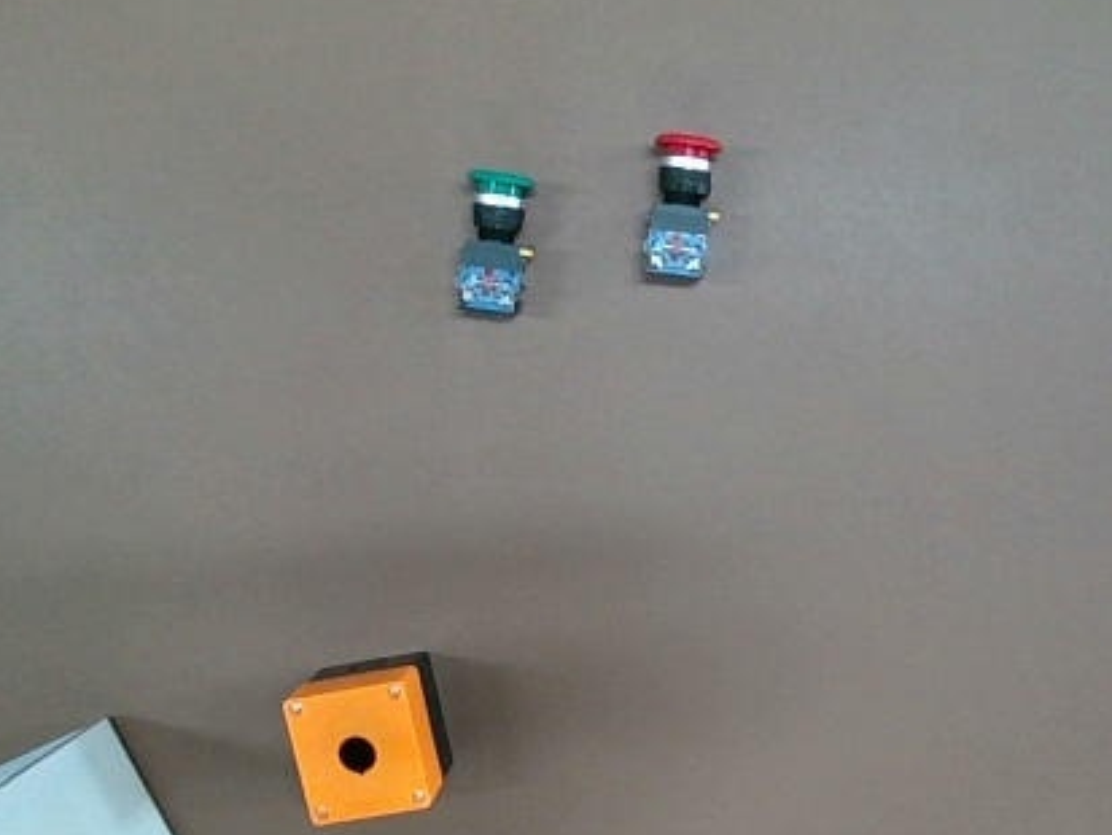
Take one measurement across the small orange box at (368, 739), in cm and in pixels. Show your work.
Actual span ≈ 8.5 cm
Edges: (296, 756), (443, 723)
Span in the image = √((443 − 296)² + (756 − 723)²) = 151 px
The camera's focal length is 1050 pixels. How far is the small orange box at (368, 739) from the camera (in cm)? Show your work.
Depth = focal length × actual span ÷ span in the image = 1050 × 8.5 ÷ 151 = 59.1 cm
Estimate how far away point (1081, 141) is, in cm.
59.7
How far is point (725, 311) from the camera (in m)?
0.616
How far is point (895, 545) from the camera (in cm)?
63.8
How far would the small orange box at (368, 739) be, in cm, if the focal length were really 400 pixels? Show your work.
Depth = focal length × actual span ÷ span in the image = 400 × 8.5 ÷ 151 = 22.5 cm
